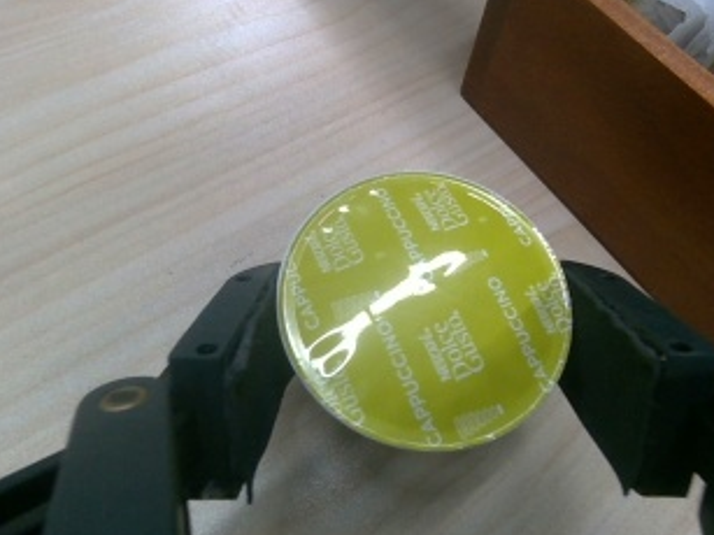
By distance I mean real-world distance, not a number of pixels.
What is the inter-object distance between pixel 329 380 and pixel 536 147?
9.9 centimetres

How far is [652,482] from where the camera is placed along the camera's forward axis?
71 millimetres

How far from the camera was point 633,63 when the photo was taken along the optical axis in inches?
4.04

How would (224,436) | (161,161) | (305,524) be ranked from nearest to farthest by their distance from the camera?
(224,436) < (305,524) < (161,161)

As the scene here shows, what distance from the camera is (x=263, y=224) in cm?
13.5

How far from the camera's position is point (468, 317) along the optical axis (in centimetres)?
7.8

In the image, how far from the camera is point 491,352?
0.251 feet

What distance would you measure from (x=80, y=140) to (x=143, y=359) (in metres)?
0.068

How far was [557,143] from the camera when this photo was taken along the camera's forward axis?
0.133 metres

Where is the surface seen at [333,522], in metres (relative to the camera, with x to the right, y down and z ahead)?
(-0.005, 0.054, 0.107)

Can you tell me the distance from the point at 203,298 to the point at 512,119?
0.098 m

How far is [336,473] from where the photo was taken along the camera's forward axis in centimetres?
11.1

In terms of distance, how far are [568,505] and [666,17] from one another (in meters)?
0.114

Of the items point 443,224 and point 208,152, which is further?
point 208,152

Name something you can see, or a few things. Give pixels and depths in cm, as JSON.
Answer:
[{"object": "green-lidded coffee capsule", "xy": [426, 305], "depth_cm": 7.8}]

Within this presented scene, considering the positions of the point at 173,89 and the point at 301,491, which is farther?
the point at 173,89

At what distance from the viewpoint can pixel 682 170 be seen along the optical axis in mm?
105

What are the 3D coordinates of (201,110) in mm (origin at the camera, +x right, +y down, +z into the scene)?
(-46, -46, 150)
